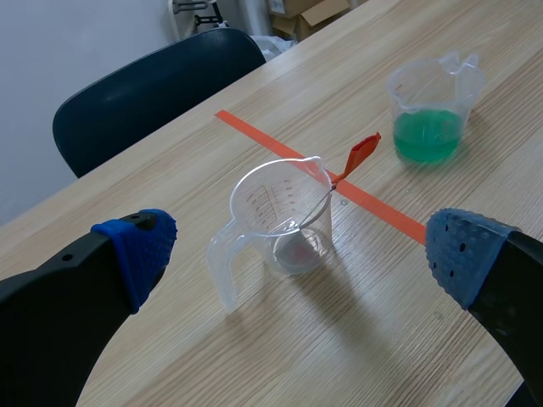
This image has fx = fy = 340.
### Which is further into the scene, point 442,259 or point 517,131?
point 517,131

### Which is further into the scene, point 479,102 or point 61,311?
point 479,102

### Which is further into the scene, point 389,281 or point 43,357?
point 389,281

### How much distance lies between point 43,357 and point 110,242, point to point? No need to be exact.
1 inch

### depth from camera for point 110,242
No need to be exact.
3 inches

